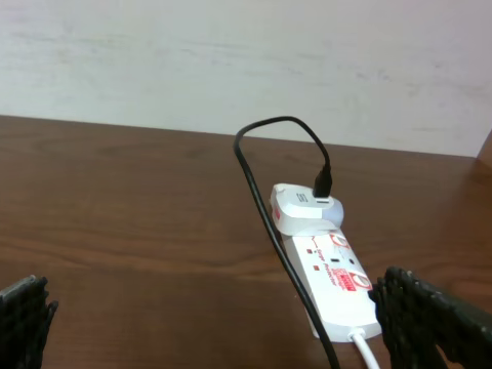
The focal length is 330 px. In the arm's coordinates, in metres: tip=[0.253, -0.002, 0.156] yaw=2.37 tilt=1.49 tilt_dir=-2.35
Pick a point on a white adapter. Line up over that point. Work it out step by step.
White adapter: at (306, 216)
Where the gripper would land: below the picture
Error right in the picture ≈ 0.116 m
Error up in the picture ≈ 0.216 m
Picture right, in the arm's axes = (cos(yaw), sin(yaw)) = (cos(2.37), sin(2.37)) = (-0.717, 0.697)
Picture up, in the arm's axes = (-sin(yaw), cos(yaw)) = (-0.697, -0.717)
Move = error right × picture right + error up × picture up = 0.116 × (-0.717, 0.697) + 0.216 × (-0.697, -0.717) = (-0.234, -0.074) m
Goal = tip + move = (0.253, -0.002) + (-0.234, -0.074) = (0.019, -0.076) m
Length of the move = √((-0.234)² + (-0.074)²) = 0.245 m
Lined up before moving (within 0.02 m)? 0.245 ≥ 0.02, so no
